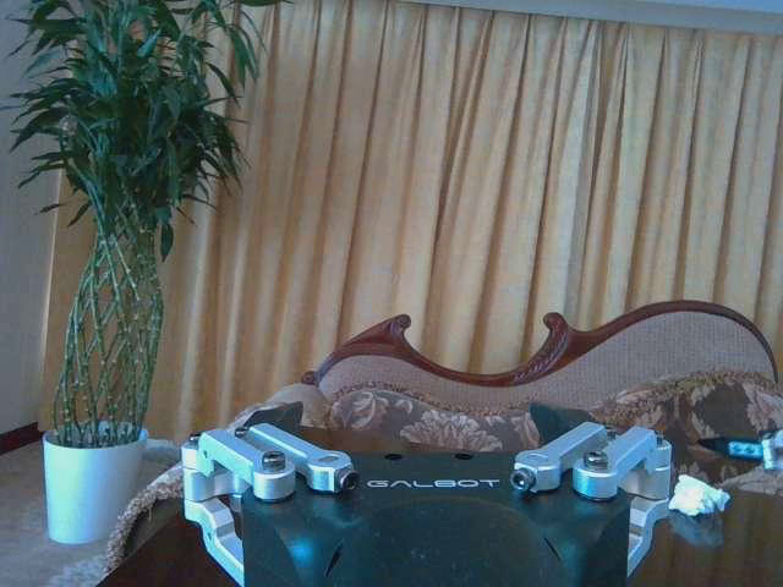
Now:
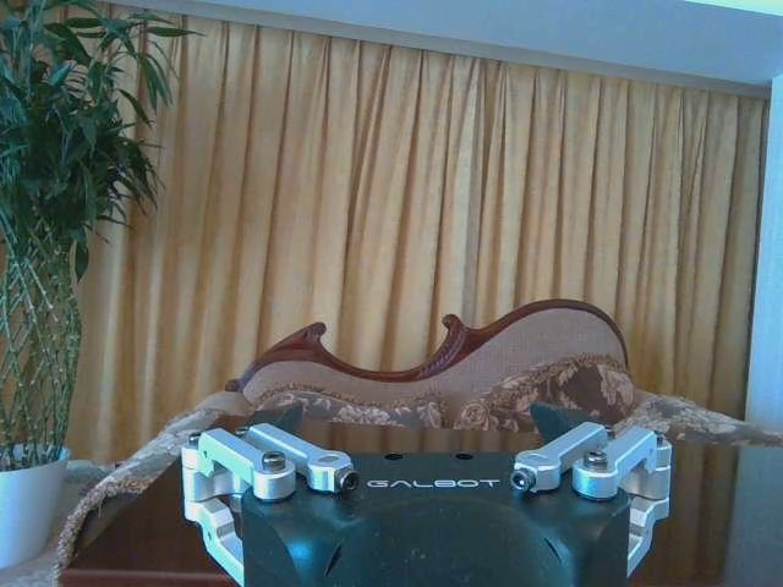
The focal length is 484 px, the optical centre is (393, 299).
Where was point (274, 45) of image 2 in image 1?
[367, 16]
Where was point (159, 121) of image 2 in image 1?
[248, 99]
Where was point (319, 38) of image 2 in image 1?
[416, 7]
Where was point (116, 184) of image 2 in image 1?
[204, 162]
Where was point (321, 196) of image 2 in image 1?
[410, 178]
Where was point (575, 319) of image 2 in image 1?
[710, 326]
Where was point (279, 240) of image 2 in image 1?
[364, 225]
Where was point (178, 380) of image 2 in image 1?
[257, 368]
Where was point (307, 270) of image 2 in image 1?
[393, 259]
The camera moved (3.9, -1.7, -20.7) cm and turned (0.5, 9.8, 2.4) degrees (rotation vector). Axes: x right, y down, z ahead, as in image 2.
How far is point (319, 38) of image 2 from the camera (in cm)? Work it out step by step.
In image 1: (416, 7)
Lens distortion: small
With the camera's turn undone = (416, 7) rotated by (-0.5, -9.8, -2.4) degrees = (321, 11)
Parallax in y = 11 − 38 = -27 px
Pixels from centre = 11 − 299 = -288 px
Depth = (focal length × move down − pixels from centre × move ahead) / parallax = (484 × (-1.7) − (-288) × (-20.7)) / (-27) = (-822.8 − 5961.6) / (-27) = -6784.4 / (-27) = 251.3 cm
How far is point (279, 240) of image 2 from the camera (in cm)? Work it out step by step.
In image 1: (364, 225)
Lens distortion: small
With the camera's turn undone = (364, 225) rotated by (-0.5, -9.8, -2.4) degrees = (276, 231)
Parallax in y = 231 − 240 = -9 px, too small to triangulate
Estimated depth ≈ 248.3 cm
